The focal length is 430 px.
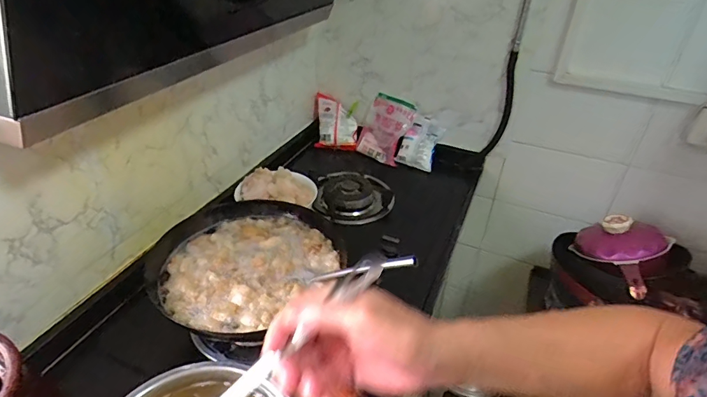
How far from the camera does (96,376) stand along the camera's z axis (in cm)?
70.9

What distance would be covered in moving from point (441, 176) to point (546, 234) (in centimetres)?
43.5

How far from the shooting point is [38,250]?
671mm

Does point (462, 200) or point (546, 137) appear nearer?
point (546, 137)

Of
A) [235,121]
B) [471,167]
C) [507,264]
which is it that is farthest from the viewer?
[507,264]

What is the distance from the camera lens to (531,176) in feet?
4.63

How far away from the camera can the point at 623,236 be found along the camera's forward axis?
1097mm

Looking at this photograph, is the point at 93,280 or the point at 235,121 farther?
the point at 235,121

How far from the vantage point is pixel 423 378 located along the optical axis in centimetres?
31.4

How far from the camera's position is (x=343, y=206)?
3.731 feet

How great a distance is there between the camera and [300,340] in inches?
12.20

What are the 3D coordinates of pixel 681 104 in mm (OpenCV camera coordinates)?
(835, -241, 1092)

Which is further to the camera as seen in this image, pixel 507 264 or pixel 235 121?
pixel 507 264

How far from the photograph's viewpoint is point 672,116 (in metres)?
1.10

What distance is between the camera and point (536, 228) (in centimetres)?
150.5

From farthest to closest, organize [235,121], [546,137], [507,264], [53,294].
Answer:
[507,264] > [546,137] > [235,121] > [53,294]

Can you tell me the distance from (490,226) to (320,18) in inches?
36.75

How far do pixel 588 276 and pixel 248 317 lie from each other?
86.9 cm

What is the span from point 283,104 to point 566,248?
0.95 meters

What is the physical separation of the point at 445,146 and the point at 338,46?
0.51m

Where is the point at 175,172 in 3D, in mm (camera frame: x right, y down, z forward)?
(-385, -56, 926)

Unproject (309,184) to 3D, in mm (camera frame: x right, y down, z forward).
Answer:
(-111, -34, 1074)

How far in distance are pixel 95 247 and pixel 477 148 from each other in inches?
44.63
